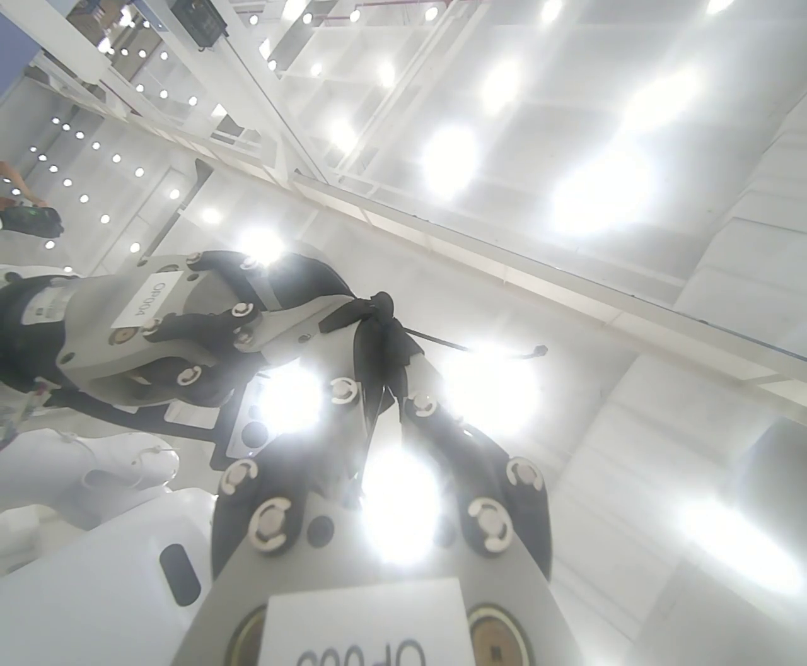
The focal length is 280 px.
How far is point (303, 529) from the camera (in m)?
0.065
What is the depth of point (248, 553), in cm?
6.2
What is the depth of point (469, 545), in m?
0.066
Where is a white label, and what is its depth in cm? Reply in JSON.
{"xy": [416, 623], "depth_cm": 5.2}
